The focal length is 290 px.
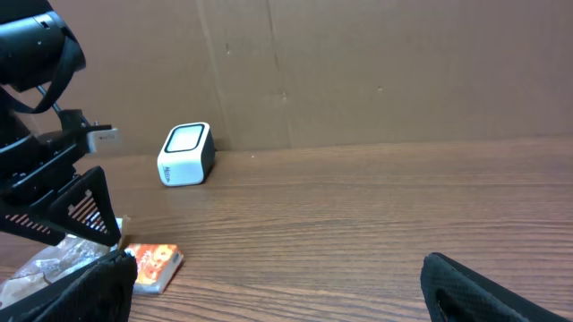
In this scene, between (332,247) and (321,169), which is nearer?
(332,247)

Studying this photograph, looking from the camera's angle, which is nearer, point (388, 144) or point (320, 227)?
point (320, 227)

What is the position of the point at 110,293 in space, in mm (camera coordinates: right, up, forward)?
(-50, -39, 84)

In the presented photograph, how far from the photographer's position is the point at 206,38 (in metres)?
0.597

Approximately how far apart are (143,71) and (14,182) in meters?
0.495

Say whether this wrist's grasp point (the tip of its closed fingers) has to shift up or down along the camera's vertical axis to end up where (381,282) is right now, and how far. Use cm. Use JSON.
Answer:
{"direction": "down", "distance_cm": 9.3}

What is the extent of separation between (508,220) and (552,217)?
0.049 m

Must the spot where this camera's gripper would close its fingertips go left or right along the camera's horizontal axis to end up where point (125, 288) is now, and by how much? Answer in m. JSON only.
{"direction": "left", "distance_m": 0.050}

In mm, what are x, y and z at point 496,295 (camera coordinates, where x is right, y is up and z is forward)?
(48, -31, 65)

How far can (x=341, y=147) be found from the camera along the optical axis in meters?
0.622

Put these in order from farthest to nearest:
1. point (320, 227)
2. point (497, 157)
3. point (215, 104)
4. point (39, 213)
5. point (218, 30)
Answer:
point (215, 104) → point (218, 30) → point (497, 157) → point (320, 227) → point (39, 213)

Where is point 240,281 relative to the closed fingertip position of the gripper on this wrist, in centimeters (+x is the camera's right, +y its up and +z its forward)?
(-4.9, -10.4, 23.7)

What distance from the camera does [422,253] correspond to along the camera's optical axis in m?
0.328

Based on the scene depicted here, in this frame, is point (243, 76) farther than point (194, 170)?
Yes

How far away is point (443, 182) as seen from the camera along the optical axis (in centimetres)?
44.4

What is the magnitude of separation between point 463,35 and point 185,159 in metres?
0.534

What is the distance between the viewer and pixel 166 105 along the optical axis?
2.290ft

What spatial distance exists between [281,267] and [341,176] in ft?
0.721

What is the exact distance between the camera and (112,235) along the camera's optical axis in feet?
0.997

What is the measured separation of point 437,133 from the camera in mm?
571

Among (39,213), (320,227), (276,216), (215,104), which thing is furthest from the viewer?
(215,104)

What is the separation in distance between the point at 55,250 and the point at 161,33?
1.490 ft

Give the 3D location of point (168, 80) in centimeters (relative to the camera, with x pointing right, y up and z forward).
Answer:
(-26.4, 18.1, 66.5)

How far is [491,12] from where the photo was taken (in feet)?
1.520

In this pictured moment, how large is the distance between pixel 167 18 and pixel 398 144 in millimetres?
541

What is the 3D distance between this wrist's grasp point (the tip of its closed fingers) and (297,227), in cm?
31.3

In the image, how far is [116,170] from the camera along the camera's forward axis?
2.292 feet
